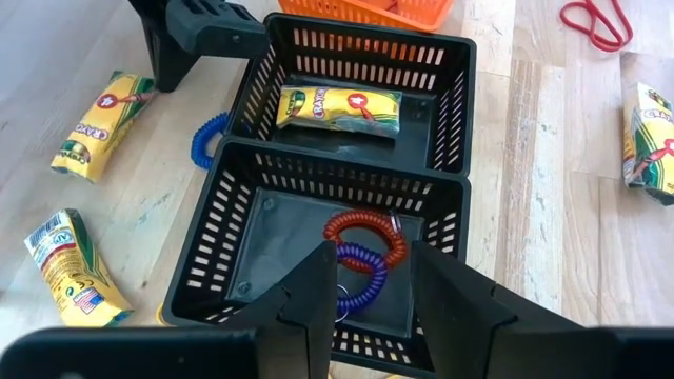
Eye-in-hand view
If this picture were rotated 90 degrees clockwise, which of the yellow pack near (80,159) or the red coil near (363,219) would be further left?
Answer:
The red coil.
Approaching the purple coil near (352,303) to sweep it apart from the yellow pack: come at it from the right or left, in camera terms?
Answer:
Left.
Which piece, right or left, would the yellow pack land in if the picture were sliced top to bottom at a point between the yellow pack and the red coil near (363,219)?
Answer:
Left.
